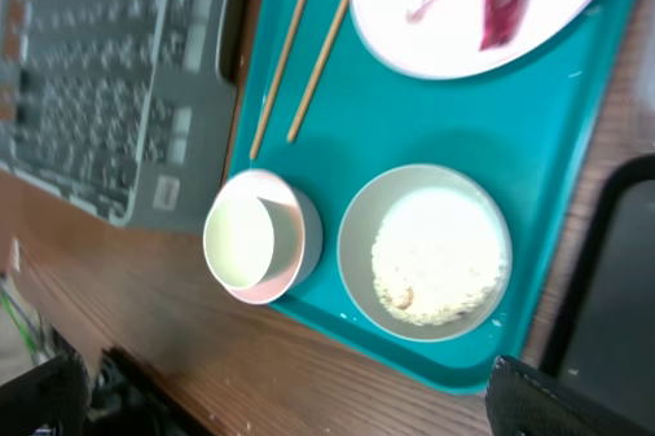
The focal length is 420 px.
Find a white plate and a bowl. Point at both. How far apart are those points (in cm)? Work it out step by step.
White plate: at (427, 49), depth ~ 32.2 cm
Bowl: at (410, 179), depth ~ 30.4 cm
Offset across the image ~ 10.3 cm
Depth offset = 32.2 - 30.4 = 1.8 cm
Distance = sqrt(offset across the image**2 + depth offset**2) = sqrt(10.3**2 + 1.8**2) = 10.5 cm
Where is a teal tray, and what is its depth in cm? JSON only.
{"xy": [500, 123], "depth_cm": 29.7}
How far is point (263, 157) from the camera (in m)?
0.439
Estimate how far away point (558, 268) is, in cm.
27.2
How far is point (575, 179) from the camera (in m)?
0.263
